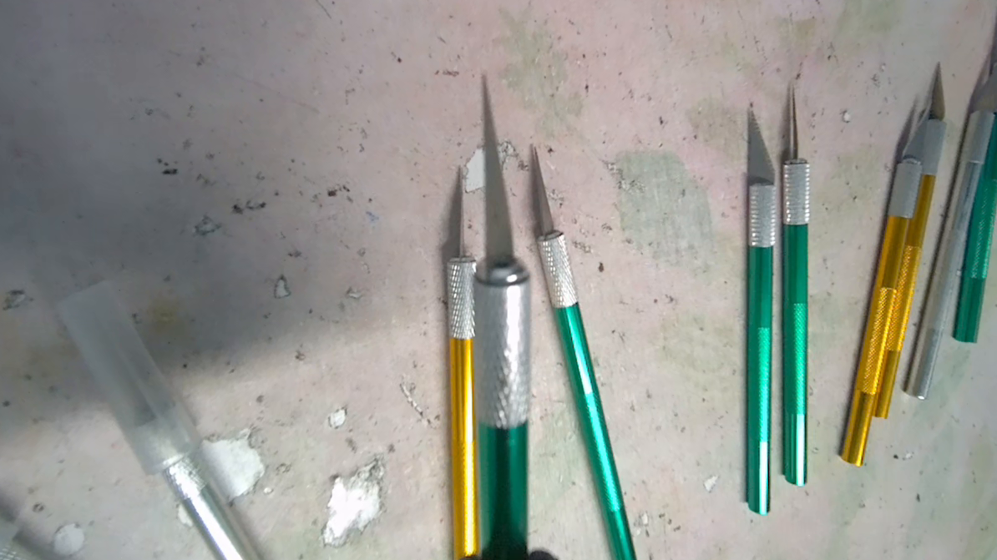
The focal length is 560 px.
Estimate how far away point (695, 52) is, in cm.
17.6
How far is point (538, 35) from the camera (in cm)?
15.5
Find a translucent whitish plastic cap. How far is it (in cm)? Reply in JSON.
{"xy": [97, 321], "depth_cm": 11.7}
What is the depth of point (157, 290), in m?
0.127
